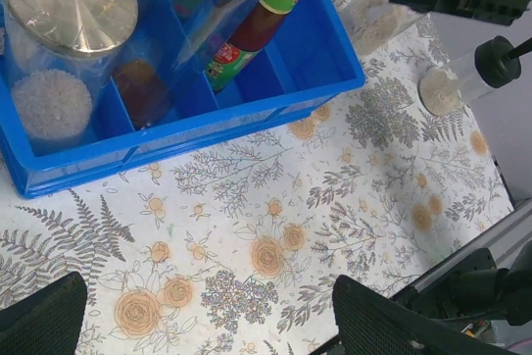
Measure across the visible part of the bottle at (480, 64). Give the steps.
Actual span ~ 6.3 cm
Edge pixels: (473, 50), (493, 91)
Apparent span = sqrt((493 - 473)**2 + (91 - 50)**2) = 46 px
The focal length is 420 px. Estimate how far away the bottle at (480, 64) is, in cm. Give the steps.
Depth = focal length * actual span / apparent span = 420 * 6.3 / 46 = 57.5 cm
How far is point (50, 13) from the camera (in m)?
0.206
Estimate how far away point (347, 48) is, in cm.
43.1
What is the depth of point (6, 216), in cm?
32.5
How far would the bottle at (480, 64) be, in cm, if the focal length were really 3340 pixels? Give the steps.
Depth = focal length * actual span / apparent span = 3340 * 6.3 / 46 = 457.4 cm
